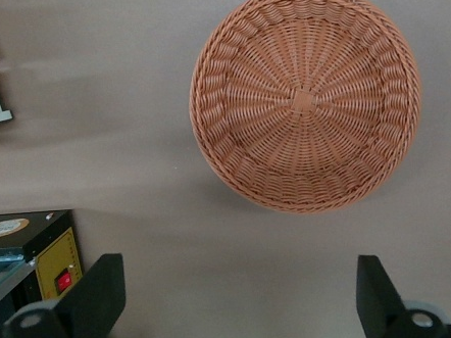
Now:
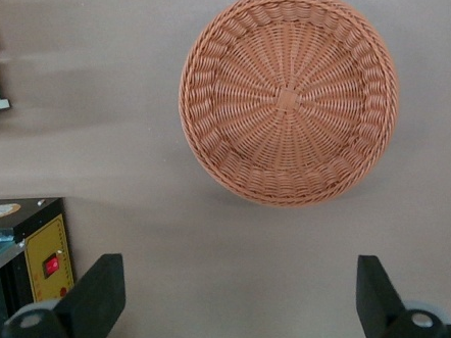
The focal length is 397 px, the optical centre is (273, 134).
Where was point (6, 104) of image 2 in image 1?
[8, 116]
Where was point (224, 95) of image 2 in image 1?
[237, 98]
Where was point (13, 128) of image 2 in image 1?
[16, 139]
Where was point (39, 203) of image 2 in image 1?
[47, 217]
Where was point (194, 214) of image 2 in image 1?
[208, 223]
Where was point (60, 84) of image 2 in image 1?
[64, 92]
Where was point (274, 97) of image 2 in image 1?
[289, 99]
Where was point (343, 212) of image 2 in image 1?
[363, 216]
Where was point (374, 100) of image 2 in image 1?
[395, 99]
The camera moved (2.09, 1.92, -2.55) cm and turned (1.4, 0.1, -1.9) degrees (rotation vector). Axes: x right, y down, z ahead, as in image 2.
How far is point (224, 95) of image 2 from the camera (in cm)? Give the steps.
In image 1: (237, 98)
Lens distortion: small
Without the rotation = (237, 98) rotated by (-1.4, -0.1, 1.9) degrees = (237, 107)
Disparity in x = 237 - 224 = 13 px
Pixels from centre = 237 - 273 = -36 px
Depth = (focal length * move right - pixels from centre * move ahead) / disparity = (397 * 2.09 - (-36) * (-2.55)) / 13 = (829.73 - 91.8) / 13 = 737.93 / 13 = 56.8 cm
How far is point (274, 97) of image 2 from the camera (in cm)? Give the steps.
In image 1: (289, 99)
Lens distortion: small
Without the rotation = (289, 99) rotated by (-1.4, -0.1, 1.9) degrees = (289, 109)
Disparity in x = 289 - 274 = 15 px
Pixels from centre = 289 - 273 = 16 px
Depth = (focal length * move right - pixels from centre * move ahead) / disparity = (397 * 2.09 - 16 * (-2.55)) / 15 = (829.73 - (-40.8)) / 15 = 870.53 / 15 = 58.0 cm
